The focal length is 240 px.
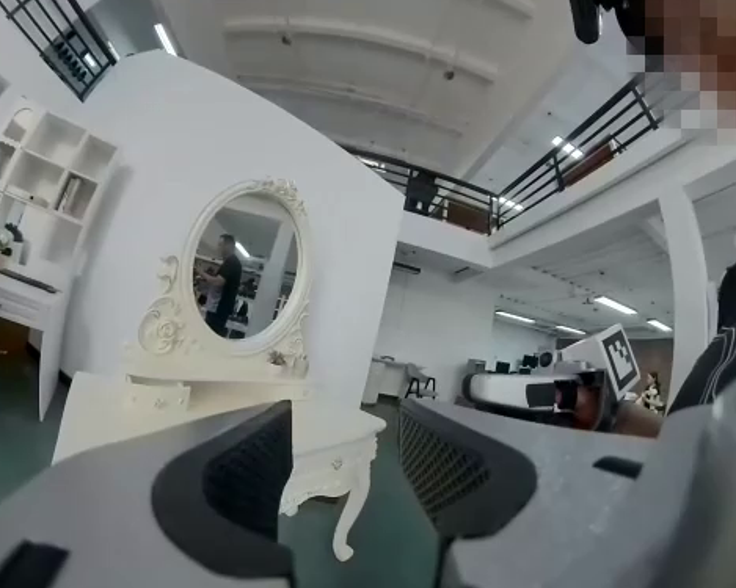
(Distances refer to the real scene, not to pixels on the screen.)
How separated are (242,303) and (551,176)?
3.878m

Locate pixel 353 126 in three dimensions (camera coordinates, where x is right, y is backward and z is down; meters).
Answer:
(-0.257, -4.764, -3.883)

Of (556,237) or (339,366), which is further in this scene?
(556,237)

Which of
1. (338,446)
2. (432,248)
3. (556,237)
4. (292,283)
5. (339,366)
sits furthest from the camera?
(432,248)

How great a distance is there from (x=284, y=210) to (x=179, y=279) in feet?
1.663

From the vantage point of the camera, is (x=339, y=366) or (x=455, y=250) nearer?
(x=339, y=366)

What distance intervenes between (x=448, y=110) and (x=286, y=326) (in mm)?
5540

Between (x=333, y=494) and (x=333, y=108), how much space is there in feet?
20.127

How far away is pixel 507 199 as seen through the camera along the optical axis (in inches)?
134.44

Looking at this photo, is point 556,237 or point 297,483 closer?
point 297,483

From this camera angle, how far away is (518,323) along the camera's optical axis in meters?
5.457

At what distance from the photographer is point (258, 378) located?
76.0 centimetres

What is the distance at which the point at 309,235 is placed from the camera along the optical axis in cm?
101.1

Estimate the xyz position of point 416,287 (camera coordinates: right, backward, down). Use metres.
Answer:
(0.882, -4.265, -0.112)

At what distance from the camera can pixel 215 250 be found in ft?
2.335

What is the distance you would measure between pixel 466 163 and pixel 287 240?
5.153 metres

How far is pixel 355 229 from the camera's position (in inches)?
49.82

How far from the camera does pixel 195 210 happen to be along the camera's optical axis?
24.41 inches

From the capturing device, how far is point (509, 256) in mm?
3020

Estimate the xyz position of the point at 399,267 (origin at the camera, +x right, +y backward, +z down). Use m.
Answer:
(0.541, -4.035, -0.456)

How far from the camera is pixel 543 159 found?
2533mm

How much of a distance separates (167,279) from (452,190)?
3.801 meters

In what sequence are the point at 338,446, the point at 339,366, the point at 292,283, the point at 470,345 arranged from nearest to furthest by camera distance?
1. the point at 338,446
2. the point at 292,283
3. the point at 339,366
4. the point at 470,345
